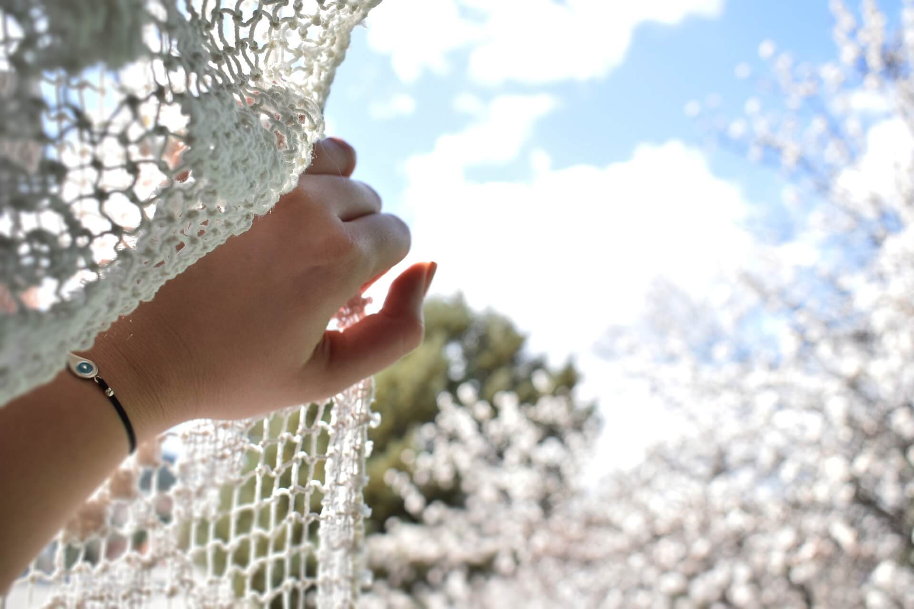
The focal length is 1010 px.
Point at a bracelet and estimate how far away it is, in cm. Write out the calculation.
Location: (93, 374)
Edge pixels: (73, 353), (135, 449)
Size in the image = √((135 − 73)² + (449 − 353)²) = 114 px
True size ≈ 5.2 cm
Distance from the camera = focal length × true size ÷ size in the image = 1010 × 5.2 ÷ 114 = 46.1 cm
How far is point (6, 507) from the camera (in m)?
0.434
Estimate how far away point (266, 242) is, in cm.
50.3
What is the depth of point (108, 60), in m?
0.341
